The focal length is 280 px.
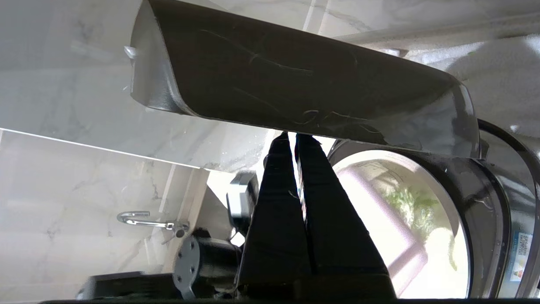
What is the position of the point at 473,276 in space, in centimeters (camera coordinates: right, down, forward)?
(17.6, 10.7, 23.9)

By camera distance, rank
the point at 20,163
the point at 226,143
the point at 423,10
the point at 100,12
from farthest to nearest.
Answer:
the point at 20,163, the point at 226,143, the point at 100,12, the point at 423,10

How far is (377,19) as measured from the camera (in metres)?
0.507

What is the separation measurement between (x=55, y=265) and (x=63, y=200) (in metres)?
0.321

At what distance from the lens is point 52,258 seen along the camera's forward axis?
125.0cm

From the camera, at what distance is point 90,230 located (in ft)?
4.173

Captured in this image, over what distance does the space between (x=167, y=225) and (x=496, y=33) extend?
1409mm

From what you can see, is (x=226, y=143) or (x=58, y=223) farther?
(x=58, y=223)

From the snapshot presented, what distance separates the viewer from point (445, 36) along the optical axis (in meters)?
0.467

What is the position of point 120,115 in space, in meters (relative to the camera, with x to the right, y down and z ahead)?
(-0.350, -0.084, 0.667)

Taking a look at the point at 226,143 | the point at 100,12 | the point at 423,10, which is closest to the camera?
the point at 423,10

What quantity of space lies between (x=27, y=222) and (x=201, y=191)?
27.45 inches

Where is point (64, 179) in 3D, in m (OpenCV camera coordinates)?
(-0.845, 0.112, 1.173)

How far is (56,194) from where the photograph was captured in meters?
1.177

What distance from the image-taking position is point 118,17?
62.3 centimetres

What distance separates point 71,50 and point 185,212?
0.990 meters

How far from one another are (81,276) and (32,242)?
0.246 meters

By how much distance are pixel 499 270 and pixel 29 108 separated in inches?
31.34

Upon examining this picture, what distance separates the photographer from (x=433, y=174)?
0.934 ft

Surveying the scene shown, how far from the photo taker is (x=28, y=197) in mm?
1143

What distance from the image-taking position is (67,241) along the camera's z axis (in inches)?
49.08

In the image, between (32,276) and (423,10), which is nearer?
(423,10)

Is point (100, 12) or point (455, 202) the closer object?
point (455, 202)
